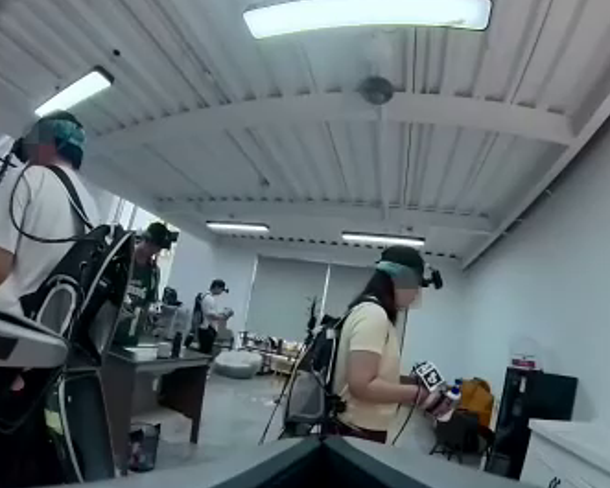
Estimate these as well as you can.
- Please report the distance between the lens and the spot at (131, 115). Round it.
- Roughly 271 centimeters.
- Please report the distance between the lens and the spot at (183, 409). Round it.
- Roughly 196 centimeters.
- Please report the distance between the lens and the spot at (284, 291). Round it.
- Roughly 451 centimeters.
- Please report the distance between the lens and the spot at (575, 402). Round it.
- Roughly 119 centimeters.
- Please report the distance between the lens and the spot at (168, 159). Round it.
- Roughly 352 centimeters.
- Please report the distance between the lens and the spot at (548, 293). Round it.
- Roughly 196 centimeters.
